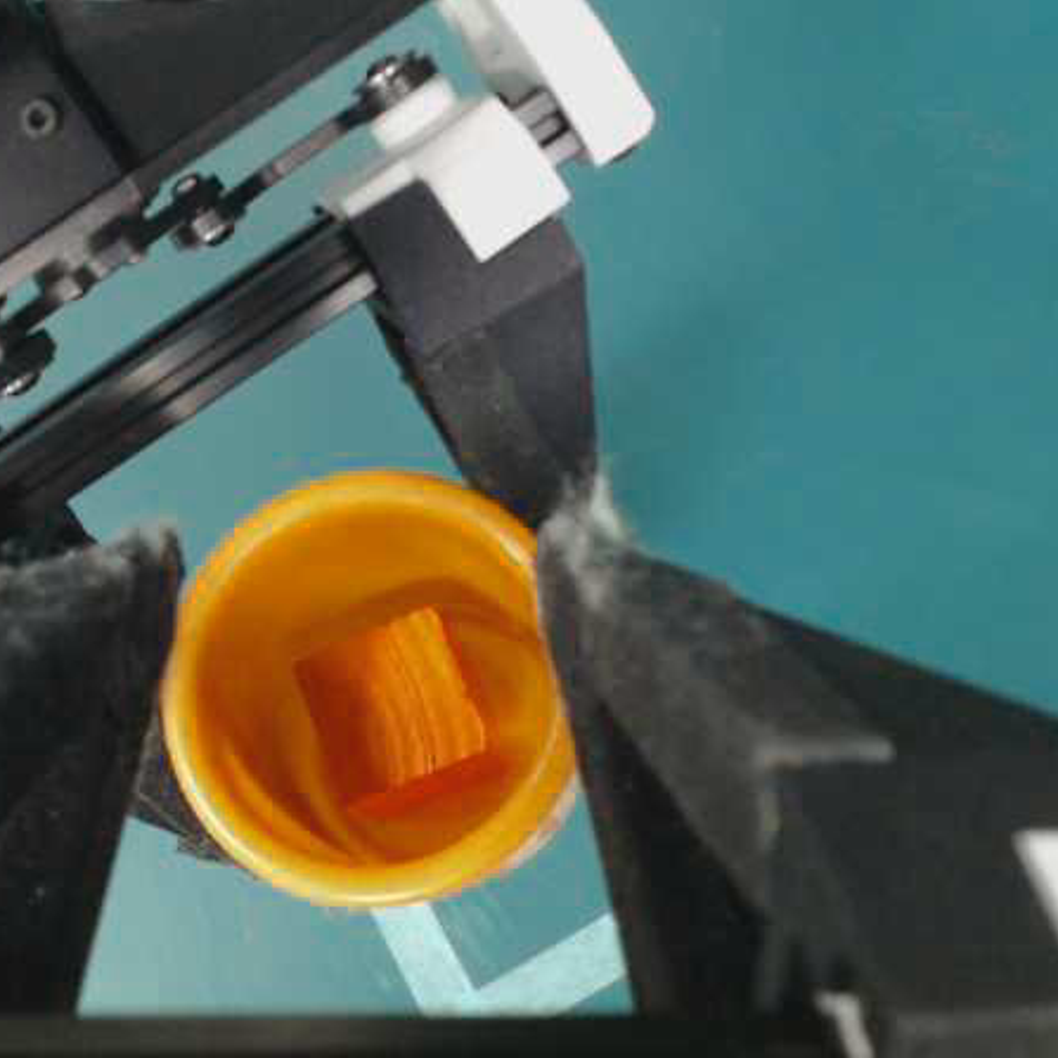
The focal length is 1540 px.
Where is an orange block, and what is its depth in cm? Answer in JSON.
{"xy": [391, 711], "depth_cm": 18.3}
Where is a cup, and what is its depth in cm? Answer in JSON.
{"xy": [223, 635], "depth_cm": 17.3}
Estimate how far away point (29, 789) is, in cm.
11.0
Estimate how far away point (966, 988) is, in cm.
7.9
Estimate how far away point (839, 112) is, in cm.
34.4
